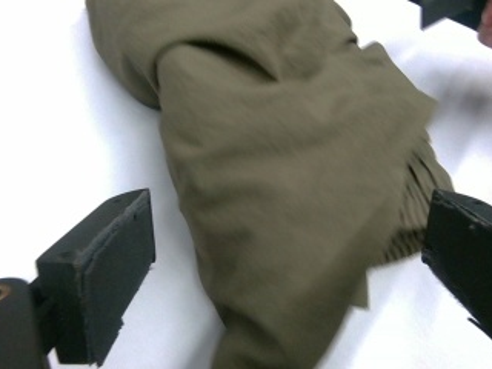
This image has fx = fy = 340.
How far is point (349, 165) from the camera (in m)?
0.122
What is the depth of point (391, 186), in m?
0.118
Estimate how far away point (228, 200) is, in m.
0.121
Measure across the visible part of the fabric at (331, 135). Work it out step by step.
Real size ≈ 11.5 cm
Opposite edges: (177, 192), (433, 98)
Size in the image = √((433 - 177)² + (192 - 98)²) = 273 px
